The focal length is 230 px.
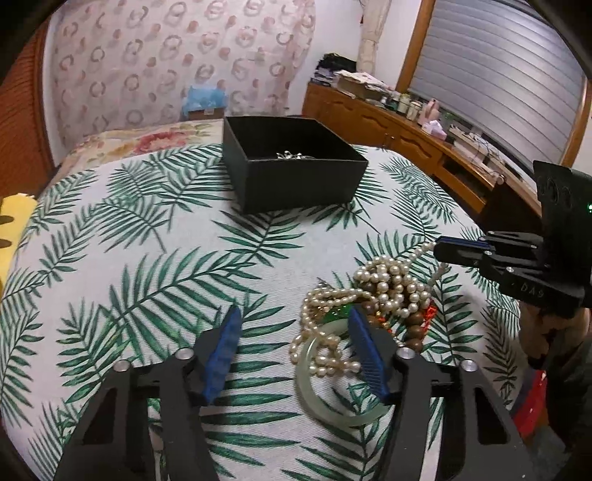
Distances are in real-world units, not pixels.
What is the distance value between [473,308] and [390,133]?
1450 millimetres

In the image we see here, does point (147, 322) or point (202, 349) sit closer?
point (202, 349)

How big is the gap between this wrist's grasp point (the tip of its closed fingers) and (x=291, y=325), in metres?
0.021

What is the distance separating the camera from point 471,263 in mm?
144

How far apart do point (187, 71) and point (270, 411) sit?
2140 millimetres

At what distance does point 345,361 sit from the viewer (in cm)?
13.3

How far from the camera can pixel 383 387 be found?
63 millimetres

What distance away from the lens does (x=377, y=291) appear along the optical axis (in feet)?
0.530

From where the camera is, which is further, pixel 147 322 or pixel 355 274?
pixel 355 274

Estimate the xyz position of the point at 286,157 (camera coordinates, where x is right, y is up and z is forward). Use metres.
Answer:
(-0.012, 0.121, 0.273)

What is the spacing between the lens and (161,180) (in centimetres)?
21.9

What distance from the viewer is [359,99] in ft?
4.638

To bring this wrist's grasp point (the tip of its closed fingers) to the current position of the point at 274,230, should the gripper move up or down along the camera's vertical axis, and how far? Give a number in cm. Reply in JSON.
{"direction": "up", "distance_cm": 5.4}

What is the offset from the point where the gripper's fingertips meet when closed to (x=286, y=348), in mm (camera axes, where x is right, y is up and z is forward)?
(-5, -26, 4)

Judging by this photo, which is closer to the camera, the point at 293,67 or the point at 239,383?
the point at 239,383

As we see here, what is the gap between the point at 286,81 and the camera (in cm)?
169.5

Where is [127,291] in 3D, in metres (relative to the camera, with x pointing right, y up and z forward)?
(-0.123, -0.029, 0.131)

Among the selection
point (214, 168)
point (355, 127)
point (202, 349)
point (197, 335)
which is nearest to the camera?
point (202, 349)

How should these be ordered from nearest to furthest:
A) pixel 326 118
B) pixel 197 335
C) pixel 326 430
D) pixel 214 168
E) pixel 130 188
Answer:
pixel 326 430
pixel 197 335
pixel 130 188
pixel 214 168
pixel 326 118

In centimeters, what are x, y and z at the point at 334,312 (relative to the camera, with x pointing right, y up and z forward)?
(2.7, -4.1, 15.0)

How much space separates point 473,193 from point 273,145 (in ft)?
3.855

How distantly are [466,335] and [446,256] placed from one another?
0.085 m

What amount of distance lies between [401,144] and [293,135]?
4.206 feet

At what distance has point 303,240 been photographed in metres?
0.200

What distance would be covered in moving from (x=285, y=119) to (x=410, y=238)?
21.8 cm

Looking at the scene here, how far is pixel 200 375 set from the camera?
0.066 metres

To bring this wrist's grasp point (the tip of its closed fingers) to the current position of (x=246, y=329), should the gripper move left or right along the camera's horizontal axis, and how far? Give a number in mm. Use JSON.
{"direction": "left", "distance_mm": 31}
